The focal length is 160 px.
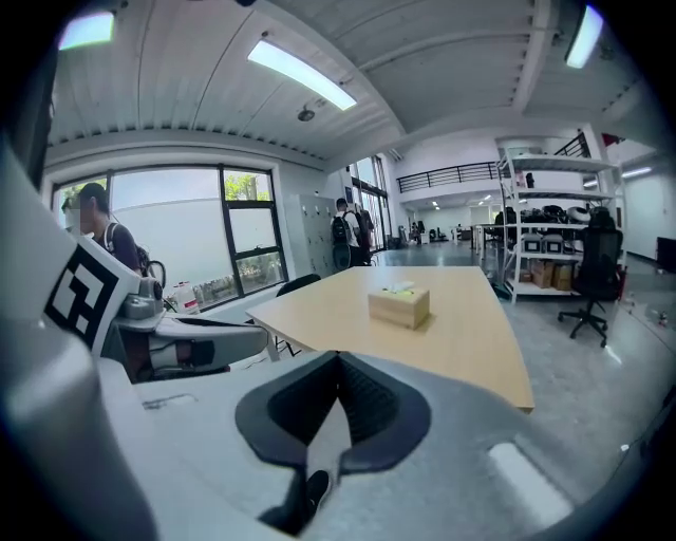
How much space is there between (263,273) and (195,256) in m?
1.084

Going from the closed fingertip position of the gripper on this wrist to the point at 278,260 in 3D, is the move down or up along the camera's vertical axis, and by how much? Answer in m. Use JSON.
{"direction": "up", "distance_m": 0.256}

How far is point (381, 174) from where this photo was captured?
15.528 ft

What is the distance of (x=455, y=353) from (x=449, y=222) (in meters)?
5.295

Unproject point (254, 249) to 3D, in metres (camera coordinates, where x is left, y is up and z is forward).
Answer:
(1.386, 0.350, 2.368)

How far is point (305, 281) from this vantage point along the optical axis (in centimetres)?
118.8

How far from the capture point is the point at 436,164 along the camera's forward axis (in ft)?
12.131

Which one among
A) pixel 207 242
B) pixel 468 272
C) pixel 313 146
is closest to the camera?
pixel 468 272

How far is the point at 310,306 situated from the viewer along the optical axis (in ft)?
2.186

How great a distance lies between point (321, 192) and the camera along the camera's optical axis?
10.332 ft

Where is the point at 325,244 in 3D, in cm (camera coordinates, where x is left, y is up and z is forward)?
(25.1, 46.2, 268.5)

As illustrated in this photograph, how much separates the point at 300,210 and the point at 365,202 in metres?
2.849

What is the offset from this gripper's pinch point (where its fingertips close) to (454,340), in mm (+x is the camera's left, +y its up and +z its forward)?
(-277, -111, 209)

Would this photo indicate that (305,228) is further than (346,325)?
Yes

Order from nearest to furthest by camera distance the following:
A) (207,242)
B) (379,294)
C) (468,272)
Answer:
(379,294) → (468,272) → (207,242)

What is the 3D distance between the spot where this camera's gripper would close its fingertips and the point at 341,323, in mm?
414

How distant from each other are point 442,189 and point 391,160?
6.158ft

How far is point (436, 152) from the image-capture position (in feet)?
11.696

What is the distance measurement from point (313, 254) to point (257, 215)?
3.776 ft

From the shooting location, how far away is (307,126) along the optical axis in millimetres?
1827

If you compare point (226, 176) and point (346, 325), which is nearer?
point (346, 325)

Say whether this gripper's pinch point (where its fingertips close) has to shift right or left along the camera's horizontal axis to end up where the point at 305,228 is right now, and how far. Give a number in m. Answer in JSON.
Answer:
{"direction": "left", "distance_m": 0.515}

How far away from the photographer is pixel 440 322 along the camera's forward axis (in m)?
0.399

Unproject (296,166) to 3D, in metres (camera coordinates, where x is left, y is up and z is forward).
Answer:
(0.820, 1.951, 2.594)

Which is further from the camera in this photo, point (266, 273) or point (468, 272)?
point (266, 273)

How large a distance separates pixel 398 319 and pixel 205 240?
100.02 inches

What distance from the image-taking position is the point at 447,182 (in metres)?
3.718
